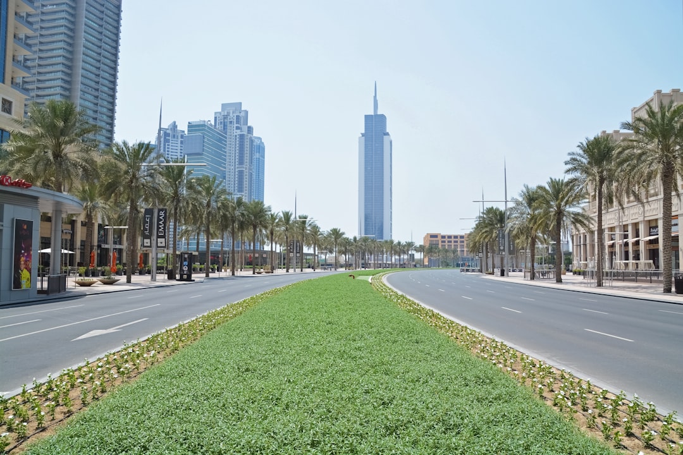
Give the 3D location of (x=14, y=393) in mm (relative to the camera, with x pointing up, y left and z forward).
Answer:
(-2296, 4527, 6301)

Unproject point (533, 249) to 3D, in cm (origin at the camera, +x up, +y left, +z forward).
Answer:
(-280, -2395, 5684)

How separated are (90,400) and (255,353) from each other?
2.62m

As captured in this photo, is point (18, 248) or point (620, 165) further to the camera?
point (620, 165)

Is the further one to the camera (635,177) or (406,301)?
(635,177)

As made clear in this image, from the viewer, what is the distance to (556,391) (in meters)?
6.40

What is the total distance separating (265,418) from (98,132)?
35.9 metres

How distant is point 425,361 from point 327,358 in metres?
1.57

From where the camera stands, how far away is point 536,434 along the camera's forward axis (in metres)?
4.37

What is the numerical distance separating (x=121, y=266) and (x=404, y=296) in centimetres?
4616

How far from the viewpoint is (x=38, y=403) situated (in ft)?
17.4

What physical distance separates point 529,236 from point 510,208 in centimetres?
702

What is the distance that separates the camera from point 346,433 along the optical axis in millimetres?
4262

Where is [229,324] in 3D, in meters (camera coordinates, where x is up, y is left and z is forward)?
(-2.49, 2.86, 11.66)

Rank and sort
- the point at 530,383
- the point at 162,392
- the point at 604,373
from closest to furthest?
the point at 162,392, the point at 530,383, the point at 604,373

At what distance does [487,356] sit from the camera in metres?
8.23

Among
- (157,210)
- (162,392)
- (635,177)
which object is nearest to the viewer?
(162,392)

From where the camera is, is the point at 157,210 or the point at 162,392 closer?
the point at 162,392

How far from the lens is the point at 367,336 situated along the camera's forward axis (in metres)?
9.52

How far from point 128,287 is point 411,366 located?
29.7 m

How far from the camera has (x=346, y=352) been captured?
781 cm

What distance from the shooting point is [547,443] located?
165 inches

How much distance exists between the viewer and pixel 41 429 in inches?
191
